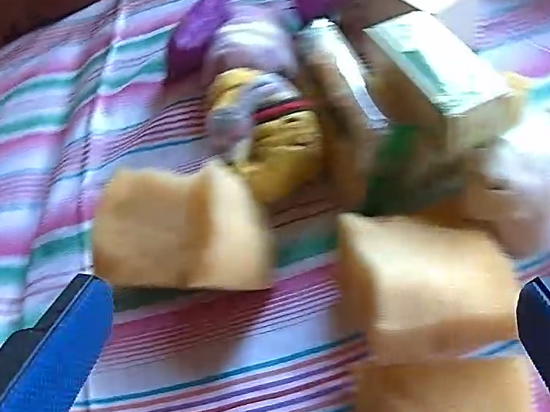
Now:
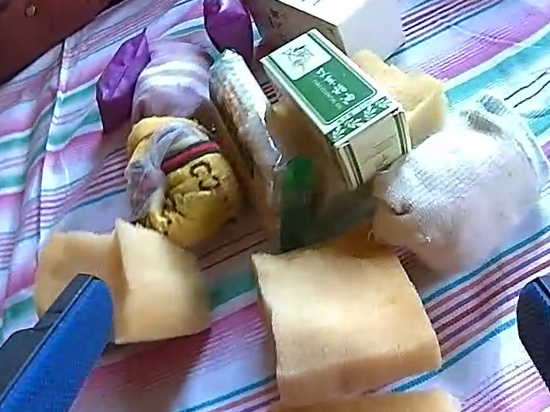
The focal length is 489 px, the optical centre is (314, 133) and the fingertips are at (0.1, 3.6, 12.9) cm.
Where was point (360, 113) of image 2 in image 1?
[471, 90]
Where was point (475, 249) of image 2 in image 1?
out of view
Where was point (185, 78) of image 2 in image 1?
[268, 40]
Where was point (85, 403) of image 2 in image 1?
[126, 354]
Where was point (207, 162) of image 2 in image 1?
[300, 118]
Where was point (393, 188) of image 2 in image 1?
[490, 165]
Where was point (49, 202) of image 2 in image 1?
[98, 144]
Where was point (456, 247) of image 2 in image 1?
[541, 228]
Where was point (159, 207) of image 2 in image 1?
[245, 156]
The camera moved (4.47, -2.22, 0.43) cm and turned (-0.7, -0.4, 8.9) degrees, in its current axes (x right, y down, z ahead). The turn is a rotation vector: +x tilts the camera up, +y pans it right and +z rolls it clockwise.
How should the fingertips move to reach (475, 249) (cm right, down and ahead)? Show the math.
Same point in image 1: out of view, so can't triangulate
Estimated depth ≈ 18.3 cm
Right of the camera ≈ 6.4 cm
Down from the camera ≈ 4.6 cm
From the fingertips = (right, down, depth) - fingertips = (6.4, 4.6, 18.3) - (0.1, 3.6, 12.9) = (6.3, 1.0, 5.4) cm
Would the fingertips close on that exact spot? no
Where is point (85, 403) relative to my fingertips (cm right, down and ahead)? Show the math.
Same point in image 1: (126, 354)
Lens distortion: too large to triangulate
Estimated depth ≈ 20.5 cm
Right of the camera ≈ -11.9 cm
Down from the camera ≈ 14.0 cm
From the fingertips = (right, down, depth) - fingertips = (-11.9, 14.0, 20.5) - (0.1, 3.6, 12.9) = (-12.0, 10.4, 7.6) cm
Would the fingertips close on that exact spot? no
